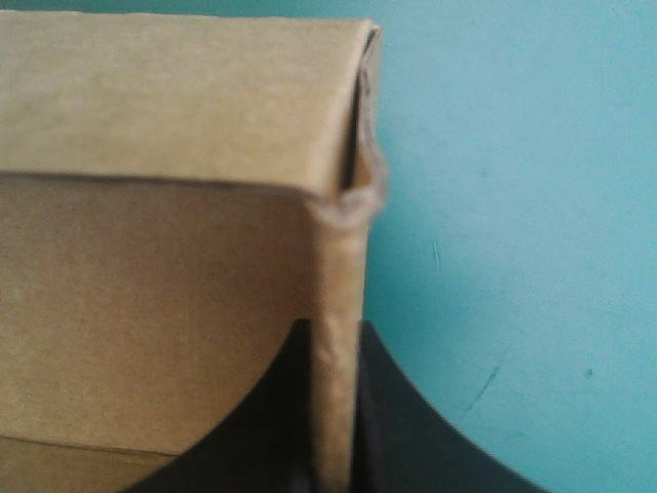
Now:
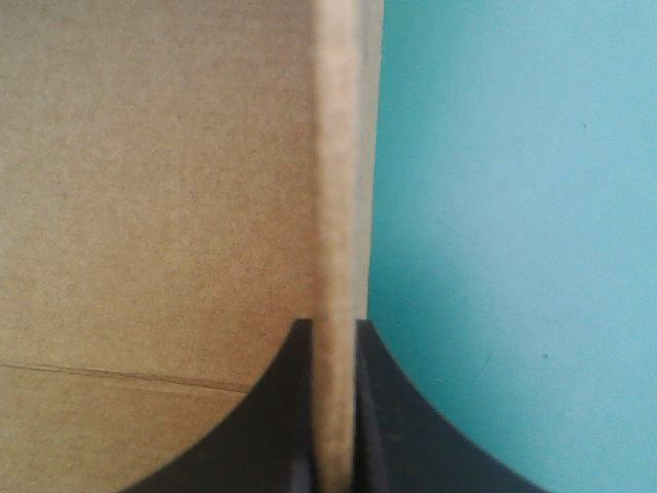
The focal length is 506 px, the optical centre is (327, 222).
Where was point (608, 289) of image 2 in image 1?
out of view
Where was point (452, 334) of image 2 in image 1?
[437, 336]
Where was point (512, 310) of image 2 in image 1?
[543, 300]
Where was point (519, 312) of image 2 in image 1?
[555, 304]
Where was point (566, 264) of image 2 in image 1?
[641, 222]
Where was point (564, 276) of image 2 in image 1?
[635, 244]
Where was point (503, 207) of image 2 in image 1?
[542, 115]
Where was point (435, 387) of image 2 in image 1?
hidden
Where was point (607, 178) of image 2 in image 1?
out of view
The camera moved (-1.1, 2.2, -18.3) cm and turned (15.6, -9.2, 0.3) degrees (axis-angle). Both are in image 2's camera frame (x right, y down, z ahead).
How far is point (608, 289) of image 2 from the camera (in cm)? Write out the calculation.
Match in image 1: out of view, so can't triangulate
Depth by eye ≈ 34.7 cm
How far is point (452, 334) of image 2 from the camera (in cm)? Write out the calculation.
Match in image 1: (437, 336)
Lens distortion: small
Corrected for the turn = (437, 336) rotated by (-15.6, 9.2, -0.3) degrees = (545, 505)
Parallax in y = 505 - 334 = 171 px
Pixels from centre = 505 - 222 = 283 px
Depth = (focal length * move down - pixels from centre * move ahead) / parallax = (506 * 2.2 - 283 * (-18.3)) / 171 = (1113.2 - (-5178.9)) / 171 = 6292.1 / 171 = 36.8 cm
